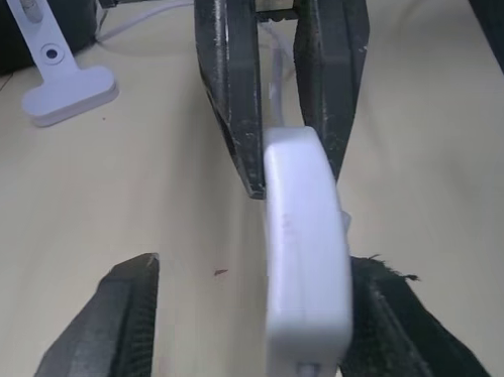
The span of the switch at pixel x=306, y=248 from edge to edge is 0.6 in.
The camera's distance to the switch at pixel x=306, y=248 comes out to 2.7 in.
